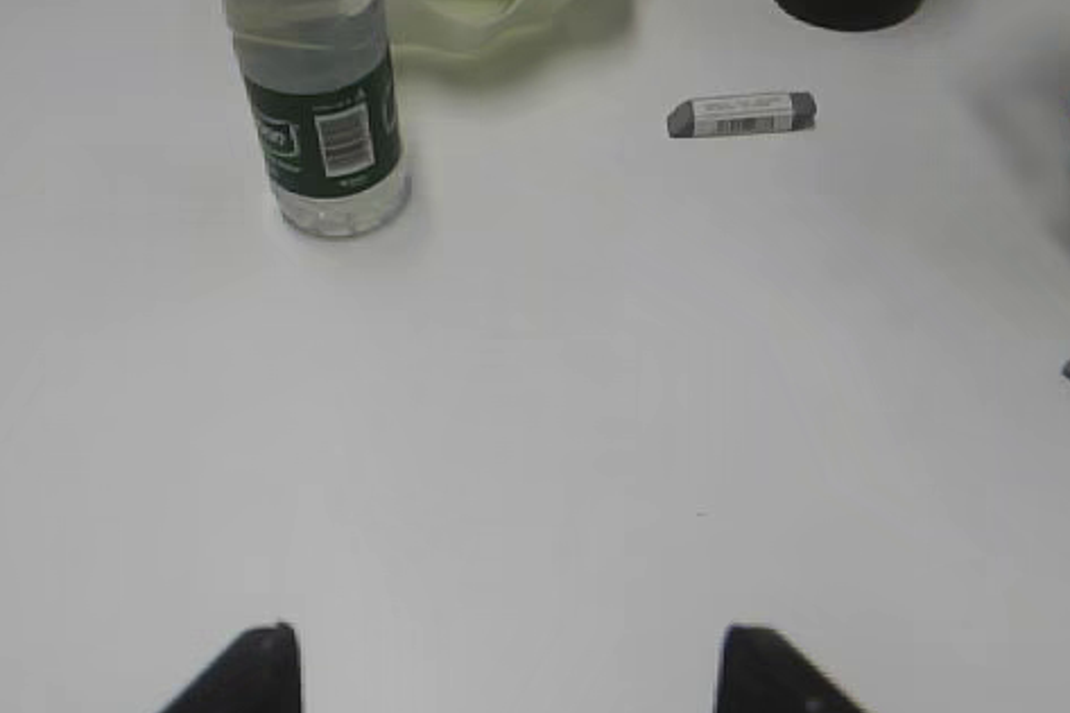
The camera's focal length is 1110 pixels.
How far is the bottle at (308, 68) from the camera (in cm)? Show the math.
Actual size ≈ 5.7 cm
Opposite edges: (242, 77), (390, 58)
Apparent size = √((390 - 242)² + (77 - 58)²) = 149 px
Depth = focal length · actual size / apparent size = 1110 · 5.7 / 149 = 42.5 cm
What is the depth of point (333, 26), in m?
0.409
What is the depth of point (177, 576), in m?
0.389
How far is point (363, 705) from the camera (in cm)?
35.8
